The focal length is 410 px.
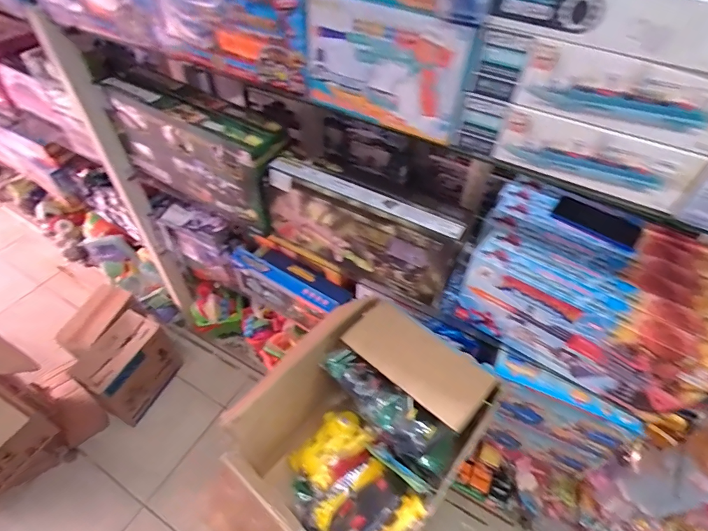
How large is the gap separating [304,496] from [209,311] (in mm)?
957

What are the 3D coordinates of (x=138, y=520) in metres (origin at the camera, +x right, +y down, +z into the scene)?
(-0.708, 0.837, 1.332)

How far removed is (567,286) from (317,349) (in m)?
0.466

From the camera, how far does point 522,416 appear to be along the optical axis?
2.843 feet

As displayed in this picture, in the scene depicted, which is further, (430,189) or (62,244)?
(62,244)

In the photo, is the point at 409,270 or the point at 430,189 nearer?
the point at 409,270

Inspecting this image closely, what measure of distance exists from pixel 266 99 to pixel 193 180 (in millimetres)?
341

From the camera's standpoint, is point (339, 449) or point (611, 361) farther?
point (339, 449)

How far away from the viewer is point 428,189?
1161 mm

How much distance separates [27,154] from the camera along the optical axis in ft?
4.622

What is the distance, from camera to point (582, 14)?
1.424 ft

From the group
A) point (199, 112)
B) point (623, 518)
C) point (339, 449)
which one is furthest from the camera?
point (623, 518)

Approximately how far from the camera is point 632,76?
17.66 inches

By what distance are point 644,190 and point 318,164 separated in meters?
0.581

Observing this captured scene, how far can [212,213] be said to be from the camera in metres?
1.279

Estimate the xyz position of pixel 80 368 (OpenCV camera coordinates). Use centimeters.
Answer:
(-93.3, 35.3, 138.5)

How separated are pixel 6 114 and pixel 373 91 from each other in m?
1.680

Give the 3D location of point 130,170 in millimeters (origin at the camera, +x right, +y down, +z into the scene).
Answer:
(-623, -266, 1132)

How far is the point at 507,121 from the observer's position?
1.777ft

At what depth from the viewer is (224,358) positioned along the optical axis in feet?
5.447

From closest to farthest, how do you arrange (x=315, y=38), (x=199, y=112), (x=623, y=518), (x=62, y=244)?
(x=315, y=38)
(x=199, y=112)
(x=623, y=518)
(x=62, y=244)

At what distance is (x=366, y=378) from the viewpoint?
2.573ft

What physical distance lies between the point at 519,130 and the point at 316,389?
24.42 inches
